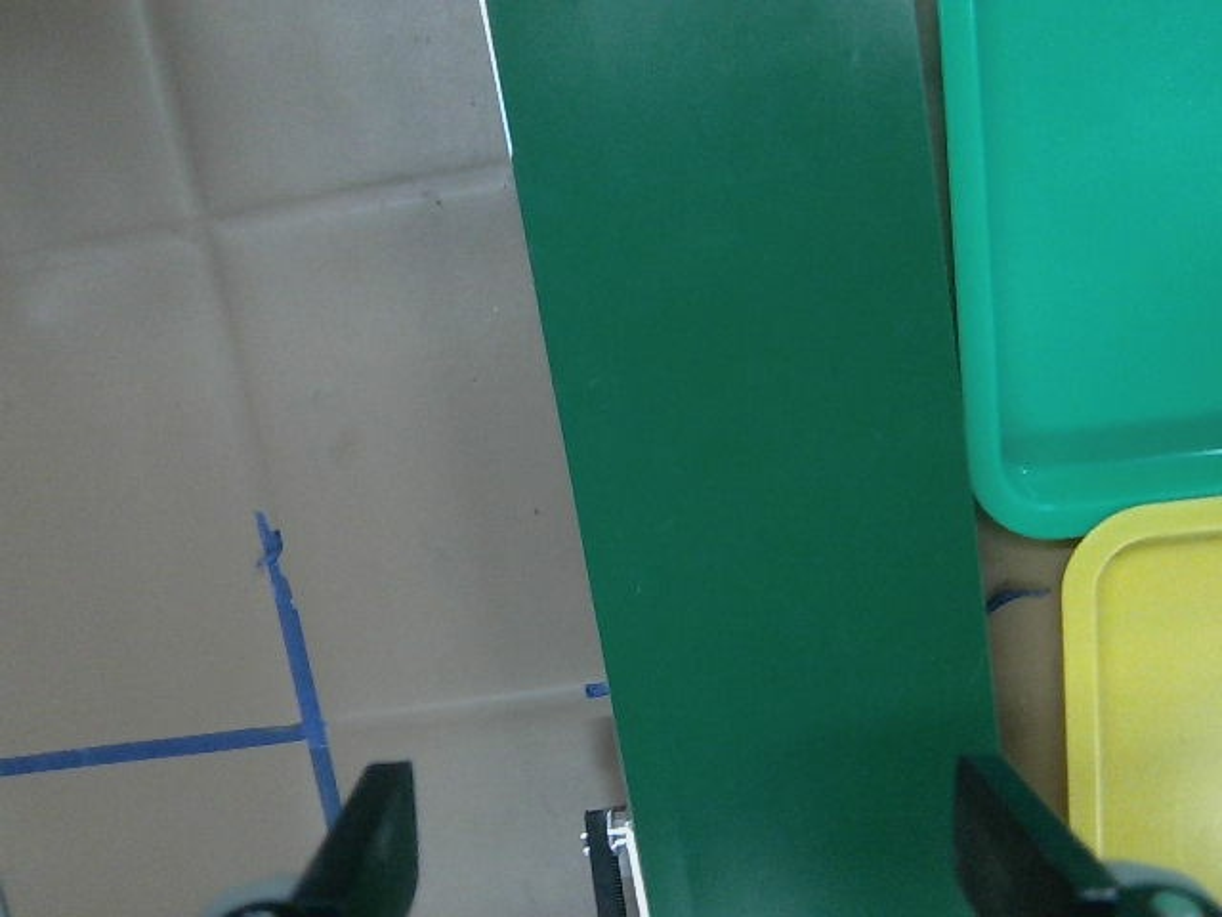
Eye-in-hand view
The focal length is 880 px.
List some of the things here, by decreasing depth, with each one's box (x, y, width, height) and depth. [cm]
1. yellow plastic tray: [1064, 499, 158, 397], 40.3 cm
2. black and silver object: [582, 806, 67, 111], 38.9 cm
3. green plastic tray: [939, 0, 283, 537], 37.3 cm
4. green board: [489, 0, 506, 917], 32.0 cm

